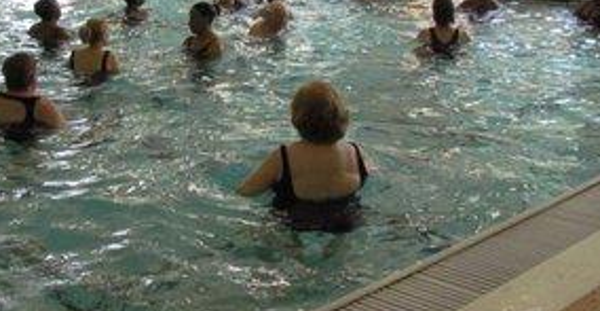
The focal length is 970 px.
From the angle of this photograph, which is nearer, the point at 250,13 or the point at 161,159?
the point at 161,159

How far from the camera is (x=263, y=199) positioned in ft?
15.9

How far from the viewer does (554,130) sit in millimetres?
6580

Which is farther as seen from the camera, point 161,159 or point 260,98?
point 260,98

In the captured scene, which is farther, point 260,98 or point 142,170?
point 260,98

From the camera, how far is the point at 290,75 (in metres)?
8.08

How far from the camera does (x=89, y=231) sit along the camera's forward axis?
464 centimetres

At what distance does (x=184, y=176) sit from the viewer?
5471mm

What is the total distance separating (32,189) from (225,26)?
5353 millimetres

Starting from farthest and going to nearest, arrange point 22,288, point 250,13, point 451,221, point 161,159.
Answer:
point 250,13 → point 161,159 → point 451,221 → point 22,288

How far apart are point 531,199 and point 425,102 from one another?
2.12 meters

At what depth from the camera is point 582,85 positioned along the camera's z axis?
310 inches

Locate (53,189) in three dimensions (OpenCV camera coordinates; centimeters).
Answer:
(-134, 19, 520)

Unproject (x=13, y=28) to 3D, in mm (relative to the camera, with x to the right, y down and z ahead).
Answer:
(-3155, -1394, 10435)

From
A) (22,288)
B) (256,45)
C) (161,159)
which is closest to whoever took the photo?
(22,288)

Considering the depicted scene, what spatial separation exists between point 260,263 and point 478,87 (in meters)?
3.94

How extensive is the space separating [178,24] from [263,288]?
6.97 m

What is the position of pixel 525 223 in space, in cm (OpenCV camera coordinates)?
(92, 27, 409)

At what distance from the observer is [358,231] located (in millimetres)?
4602

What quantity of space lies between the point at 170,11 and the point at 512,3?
4211mm

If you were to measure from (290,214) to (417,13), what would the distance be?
23.2 feet

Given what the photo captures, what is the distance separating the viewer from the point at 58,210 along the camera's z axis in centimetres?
490

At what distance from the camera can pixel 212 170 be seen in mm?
5567
